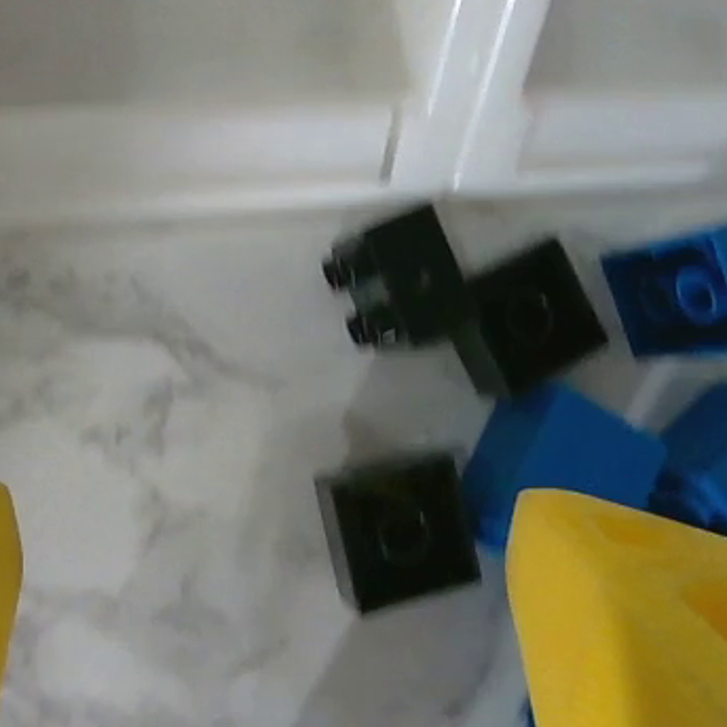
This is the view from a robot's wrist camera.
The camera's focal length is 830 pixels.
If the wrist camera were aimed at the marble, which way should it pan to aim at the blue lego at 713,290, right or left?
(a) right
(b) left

a

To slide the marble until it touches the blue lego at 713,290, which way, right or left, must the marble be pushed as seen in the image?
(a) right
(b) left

a

